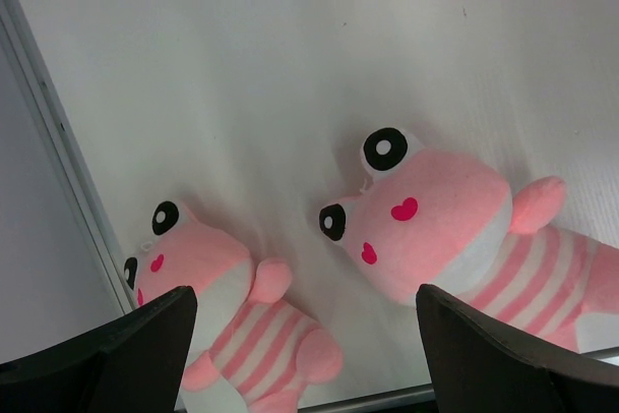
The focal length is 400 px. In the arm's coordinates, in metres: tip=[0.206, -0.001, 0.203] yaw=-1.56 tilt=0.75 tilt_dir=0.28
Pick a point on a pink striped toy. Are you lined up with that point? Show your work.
Pink striped toy: at (259, 343)
Where the gripper would land if lowered straight down: (351, 244)
Error right in the picture ≈ -0.068 m
Error up in the picture ≈ -0.078 m
Picture right, in the arm's axes = (cos(yaw), sin(yaw)) = (cos(-1.56), sin(-1.56)) = (0.011, -1.000)
Picture up, in the arm's axes = (-sin(yaw), cos(yaw)) = (1.000, 0.011)
Move = error right * picture right + error up * picture up = -0.068 * (0.011, -1.000) + (-0.078) * (1.000, 0.011) = (-0.079, 0.067) m
New position = tip + move = (0.206, -0.001) + (-0.079, 0.067) = (0.127, 0.066) m
Length of the move = sqrt((-0.079)^2 + 0.067^2) = 0.104 m
Lined up (within 0.02 m)? 0.104 >= 0.02, so no
